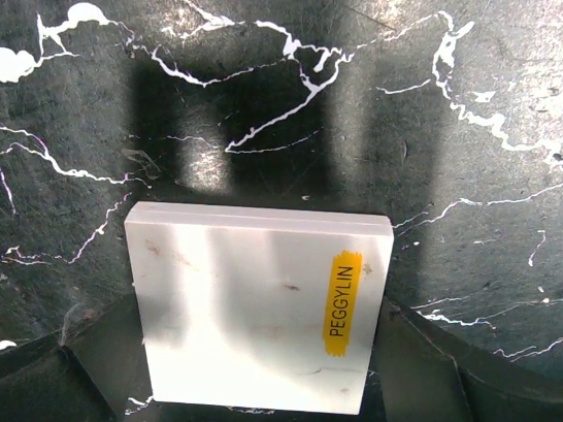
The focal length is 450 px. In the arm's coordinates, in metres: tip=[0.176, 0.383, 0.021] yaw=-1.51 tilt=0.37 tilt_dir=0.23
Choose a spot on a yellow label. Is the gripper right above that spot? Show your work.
Yellow label: at (341, 298)
Spot straight below the gripper: (256, 305)
Offset right in the picture ≈ 0.027 m
Offset up in the picture ≈ 0.010 m
Picture right, in the arm's axes = (cos(yaw), sin(yaw)) = (cos(-1.51), sin(-1.51)) = (0.061, -0.998)
Picture up, in the arm's axes = (-sin(yaw), cos(yaw)) = (0.998, 0.061)
Move = offset right × picture right + offset up × picture up = 0.027 × (0.061, -0.998) + 0.010 × (0.998, 0.061) = (0.012, -0.026) m
New position = tip + move = (0.176, 0.383) + (0.012, -0.026) = (0.188, 0.357) m
Length of the move = √(0.012² + (-0.026)²) = 0.029 m
Lined up (within 0.02 m)? 0.029 ≥ 0.02, so no
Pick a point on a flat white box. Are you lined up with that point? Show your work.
Flat white box: at (255, 279)
Spot straight below the gripper: (256, 305)
Offset right in the picture ≈ 0.001 m
Offset up in the picture ≈ 0.016 m
Picture right, in the arm's axes = (cos(yaw), sin(yaw)) = (cos(-1.51), sin(-1.51)) = (0.061, -0.998)
Picture up, in the arm's axes = (-sin(yaw), cos(yaw)) = (0.998, 0.061)
Move = offset right × picture right + offset up × picture up = 0.001 × (0.061, -0.998) + 0.016 × (0.998, 0.061) = (0.016, 0.000) m
New position = tip + move = (0.176, 0.383) + (0.016, 0.000) = (0.192, 0.383) m
Length of the move = √(0.016² + 0.000²) = 0.016 m
Lined up (within 0.02 m)? 0.016 < 0.02, so yes
